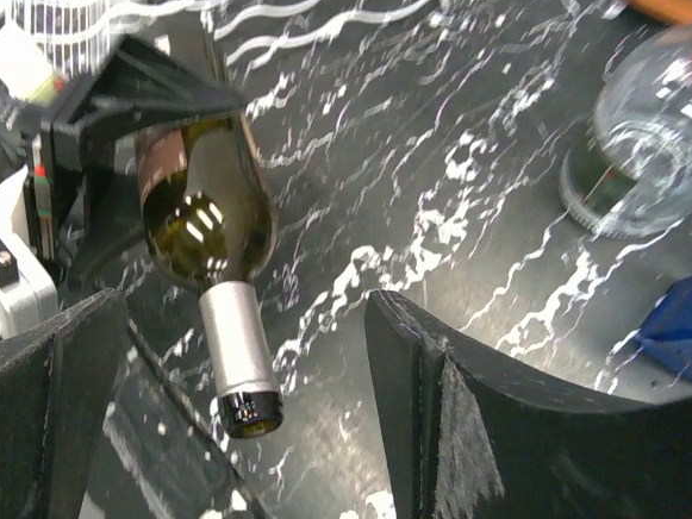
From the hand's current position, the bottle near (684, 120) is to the right.
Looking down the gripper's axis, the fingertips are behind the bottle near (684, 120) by 13 cm.
